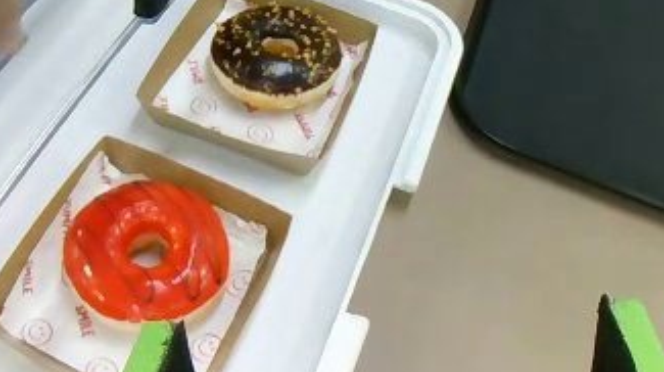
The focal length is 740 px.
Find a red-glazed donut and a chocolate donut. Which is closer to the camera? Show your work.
Red-glazed donut: at (129, 217), depth ≈ 40.3 cm
Chocolate donut: at (276, 54), depth ≈ 51.9 cm
Compare the depths: 40.3 < 51.9
Closer: red-glazed donut
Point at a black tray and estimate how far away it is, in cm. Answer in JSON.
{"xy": [597, 72], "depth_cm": 61.4}
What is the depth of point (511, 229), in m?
0.494
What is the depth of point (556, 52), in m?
0.621
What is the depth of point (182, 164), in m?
0.439
